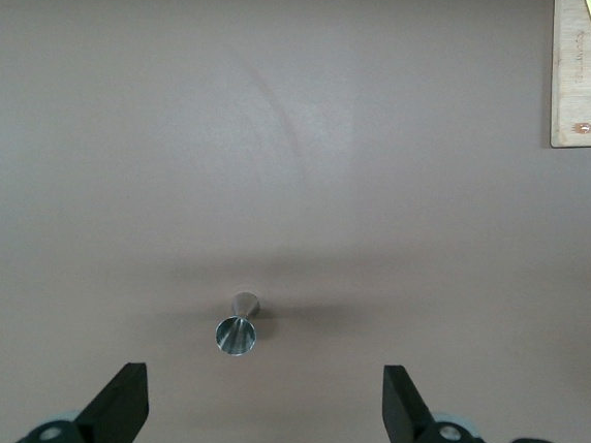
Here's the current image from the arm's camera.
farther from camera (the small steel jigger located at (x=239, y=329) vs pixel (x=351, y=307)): Pixel (x=351, y=307)
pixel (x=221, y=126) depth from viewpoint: 54.9 centimeters
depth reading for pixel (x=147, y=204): 56.0 centimeters
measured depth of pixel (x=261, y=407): 60.0 centimeters
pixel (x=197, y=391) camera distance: 59.5 centimeters
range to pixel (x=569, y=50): 53.0 centimeters
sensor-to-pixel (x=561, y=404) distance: 60.8 centimeters
